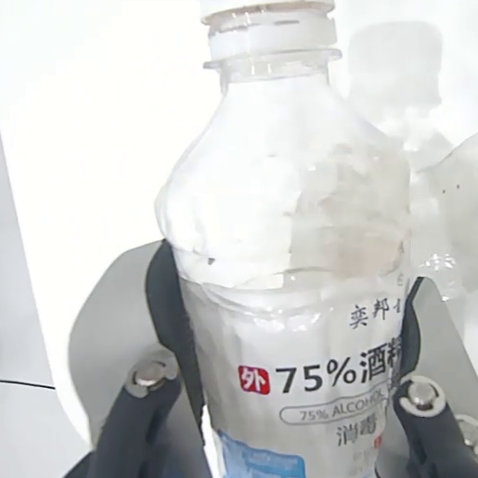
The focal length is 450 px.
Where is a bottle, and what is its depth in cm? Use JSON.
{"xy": [280, 212], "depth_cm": 8.8}
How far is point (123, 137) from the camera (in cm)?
20.2
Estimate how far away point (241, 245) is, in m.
0.090
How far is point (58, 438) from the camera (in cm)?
150.0
